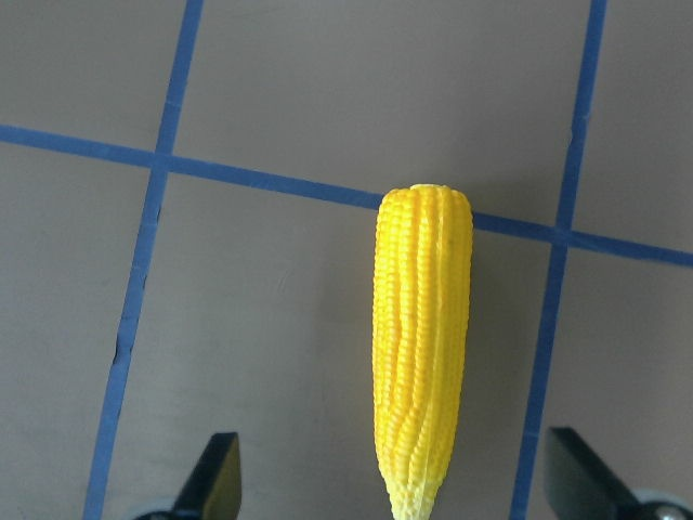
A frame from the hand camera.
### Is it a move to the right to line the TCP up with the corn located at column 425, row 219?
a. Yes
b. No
a

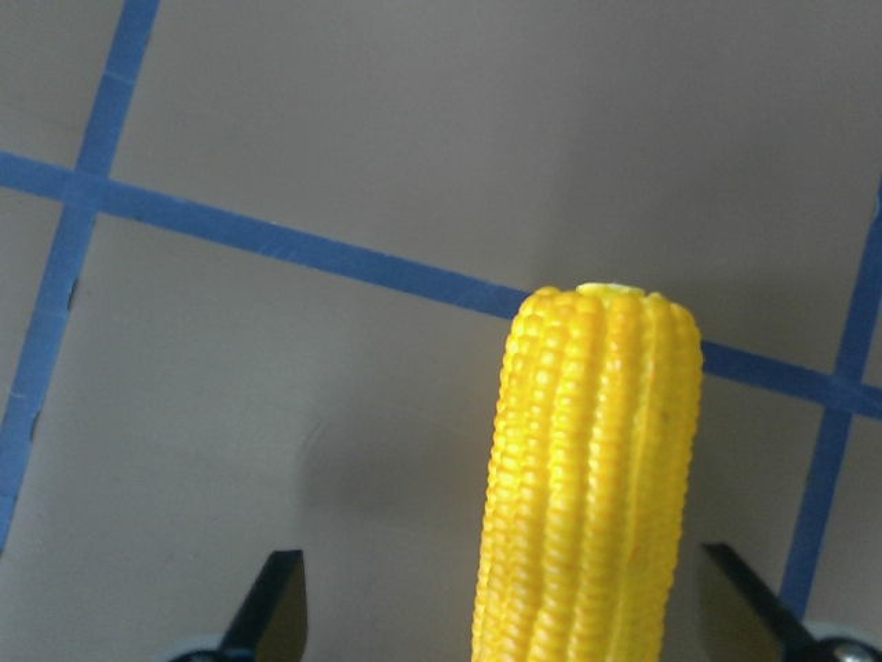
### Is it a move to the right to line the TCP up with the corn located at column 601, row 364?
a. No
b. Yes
b

